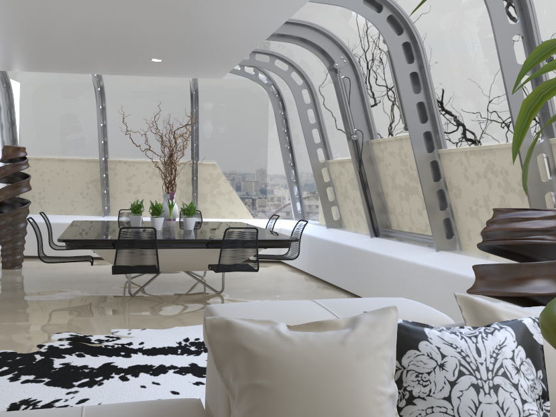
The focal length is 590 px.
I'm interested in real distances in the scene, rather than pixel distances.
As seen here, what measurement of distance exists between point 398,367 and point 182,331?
12.5 feet

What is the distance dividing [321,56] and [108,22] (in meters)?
2.49

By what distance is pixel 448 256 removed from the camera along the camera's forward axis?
5620 millimetres

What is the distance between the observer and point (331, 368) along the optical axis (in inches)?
65.0

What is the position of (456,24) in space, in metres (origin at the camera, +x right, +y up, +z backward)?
(1.54, 1.59, -5.06)

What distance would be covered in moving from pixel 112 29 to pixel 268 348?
5273 mm

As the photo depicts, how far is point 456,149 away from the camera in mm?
5466

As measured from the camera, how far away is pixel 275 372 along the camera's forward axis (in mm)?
1655

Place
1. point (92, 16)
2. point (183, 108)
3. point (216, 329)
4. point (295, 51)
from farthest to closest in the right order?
1. point (183, 108)
2. point (295, 51)
3. point (92, 16)
4. point (216, 329)

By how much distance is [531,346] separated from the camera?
190 cm

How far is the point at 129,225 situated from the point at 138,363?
3774 millimetres

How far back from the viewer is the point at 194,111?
10.1 m

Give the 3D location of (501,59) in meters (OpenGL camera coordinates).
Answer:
(1.61, 1.08, -4.22)

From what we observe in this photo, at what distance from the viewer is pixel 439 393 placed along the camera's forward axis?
1.72m

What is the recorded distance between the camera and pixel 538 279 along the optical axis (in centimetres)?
334

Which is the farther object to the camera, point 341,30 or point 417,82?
point 341,30

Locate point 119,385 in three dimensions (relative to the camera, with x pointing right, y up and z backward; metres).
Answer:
(-1.02, -1.14, -3.90)

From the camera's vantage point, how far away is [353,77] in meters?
7.11

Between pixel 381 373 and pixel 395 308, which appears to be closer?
pixel 381 373

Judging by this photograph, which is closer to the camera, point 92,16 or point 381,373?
point 381,373

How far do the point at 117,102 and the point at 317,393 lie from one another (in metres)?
9.23

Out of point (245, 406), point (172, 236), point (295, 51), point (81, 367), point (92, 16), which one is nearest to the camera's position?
point (245, 406)

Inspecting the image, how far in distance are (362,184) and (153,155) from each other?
4.51m
